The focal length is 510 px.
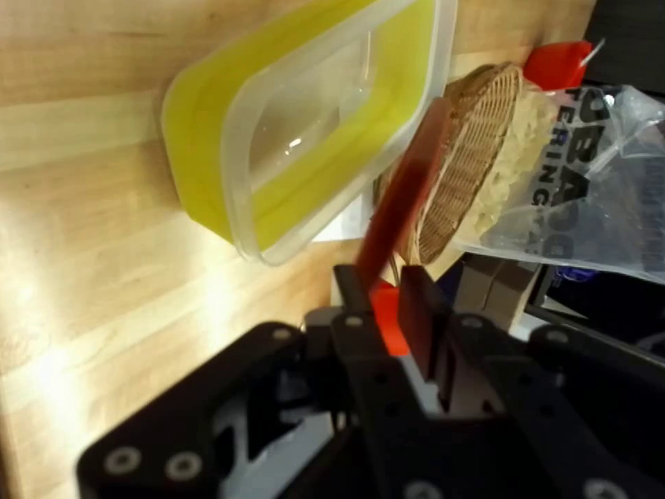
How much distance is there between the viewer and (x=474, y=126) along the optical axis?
0.589 m

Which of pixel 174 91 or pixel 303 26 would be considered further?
pixel 303 26

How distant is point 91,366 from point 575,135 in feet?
2.069

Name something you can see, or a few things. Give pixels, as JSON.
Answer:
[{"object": "lid", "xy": [406, 190]}]

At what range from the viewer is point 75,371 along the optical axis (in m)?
0.277

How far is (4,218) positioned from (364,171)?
0.231m

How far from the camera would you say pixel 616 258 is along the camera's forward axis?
663 mm

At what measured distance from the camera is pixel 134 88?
244mm

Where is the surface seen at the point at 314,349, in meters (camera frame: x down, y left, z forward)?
(0.024, 0.005, 0.123)

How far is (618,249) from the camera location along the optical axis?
65.9 cm

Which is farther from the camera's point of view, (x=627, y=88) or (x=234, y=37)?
(x=627, y=88)

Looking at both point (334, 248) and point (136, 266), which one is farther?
point (334, 248)

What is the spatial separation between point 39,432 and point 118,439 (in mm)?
235

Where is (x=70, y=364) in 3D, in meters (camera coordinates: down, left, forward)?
(0.064, 0.145, 0.272)

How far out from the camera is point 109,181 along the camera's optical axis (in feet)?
0.821

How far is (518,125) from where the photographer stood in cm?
75.4

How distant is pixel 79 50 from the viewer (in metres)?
0.213

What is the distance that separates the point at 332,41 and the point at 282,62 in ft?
0.111
